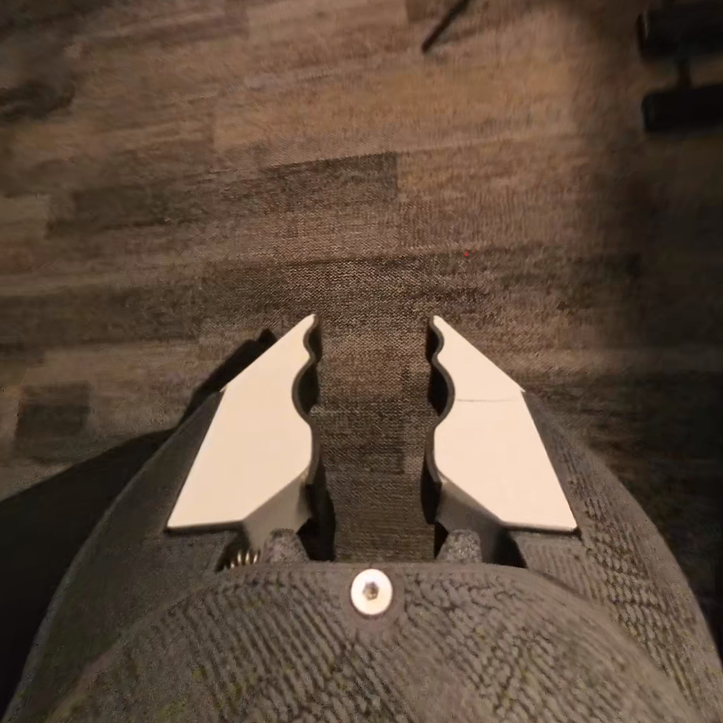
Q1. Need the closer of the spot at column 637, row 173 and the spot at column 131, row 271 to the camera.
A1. the spot at column 637, row 173

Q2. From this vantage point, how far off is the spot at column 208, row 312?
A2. 88.4 cm

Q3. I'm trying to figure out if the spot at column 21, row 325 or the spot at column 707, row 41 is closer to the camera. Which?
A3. the spot at column 707, row 41

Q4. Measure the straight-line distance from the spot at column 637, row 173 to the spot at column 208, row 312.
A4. 103.9 cm

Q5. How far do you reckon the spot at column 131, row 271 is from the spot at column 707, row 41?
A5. 148.4 cm

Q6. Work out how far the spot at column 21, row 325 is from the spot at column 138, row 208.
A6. 45.3 cm

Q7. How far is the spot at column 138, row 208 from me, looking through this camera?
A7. 96.4 cm

